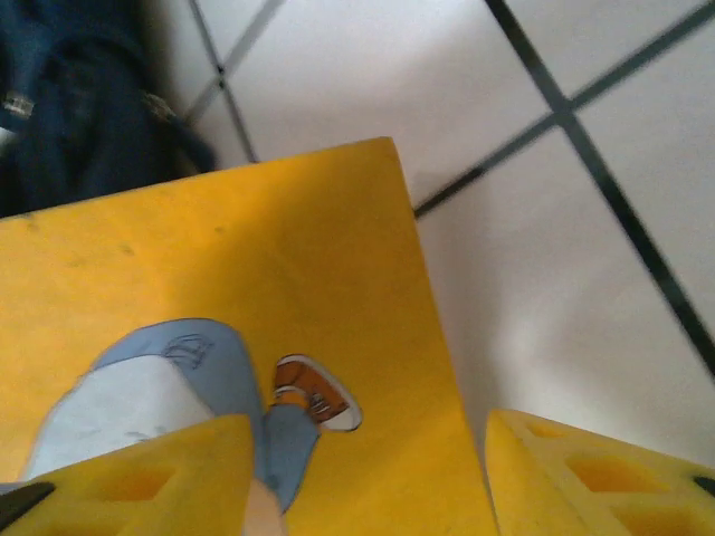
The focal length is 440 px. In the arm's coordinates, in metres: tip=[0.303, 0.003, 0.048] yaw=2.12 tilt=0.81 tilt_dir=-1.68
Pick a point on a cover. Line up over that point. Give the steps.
Cover: at (257, 257)
Spot straight below the gripper: (456, 393)
Error right in the image: about -0.019 m
Error up in the image: about 0.038 m
Image right, in the arm's axes = (cos(yaw), sin(yaw)) = (cos(2.12), sin(2.12)) = (-0.522, 0.853)
Image up, in the arm's axes = (-sin(yaw), cos(yaw)) = (-0.853, -0.522)
Move = error right * image right + error up * image up = -0.019 * (-0.522, 0.853) + 0.038 * (-0.853, -0.522) = (-0.022, -0.036) m
New position = tip + move = (0.303, 0.003) + (-0.022, -0.036) = (0.281, -0.033) m
Distance to move = sqrt((-0.022)^2 + (-0.036)^2) = 0.042 m
Lined up to begin with (within 0.02 m)? 0.042 >= 0.02, so no
